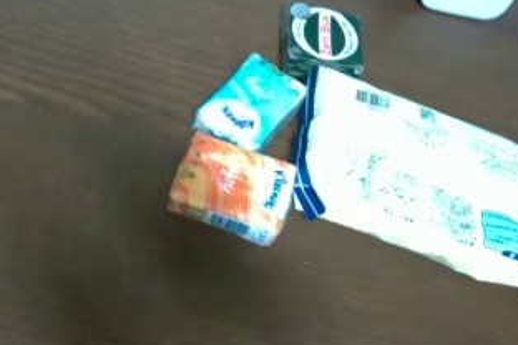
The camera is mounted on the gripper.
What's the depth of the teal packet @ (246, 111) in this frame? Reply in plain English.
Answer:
The teal packet @ (246, 111) lies at roughly 37.0 centimeters from the camera.
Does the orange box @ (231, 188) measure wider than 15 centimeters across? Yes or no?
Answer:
no
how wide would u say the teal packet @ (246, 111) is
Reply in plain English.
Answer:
Measured across, the teal packet @ (246, 111) comes to 4.7 centimeters.
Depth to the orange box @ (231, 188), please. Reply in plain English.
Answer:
Along the camera's viewing axis, the orange box @ (231, 188) is 34.5 centimeters out.
